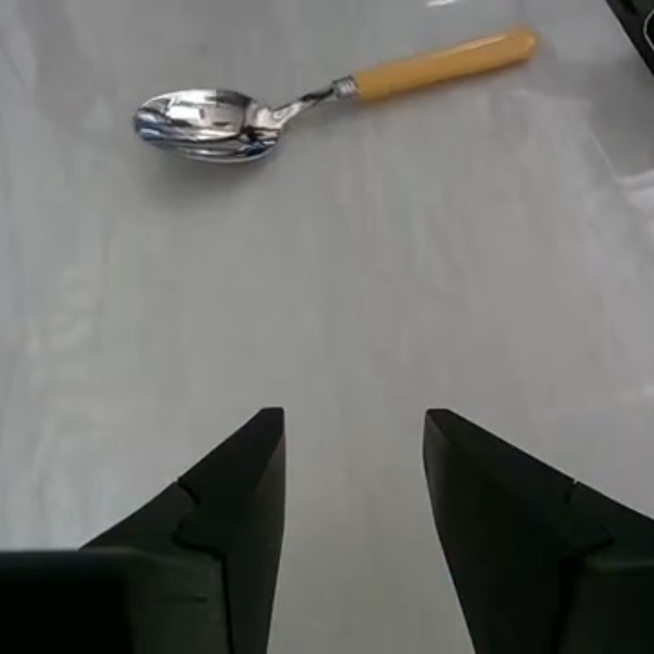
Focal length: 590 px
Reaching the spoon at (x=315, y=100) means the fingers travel 0.5 cm to the left, 6.4 cm up and 18.0 cm forward.
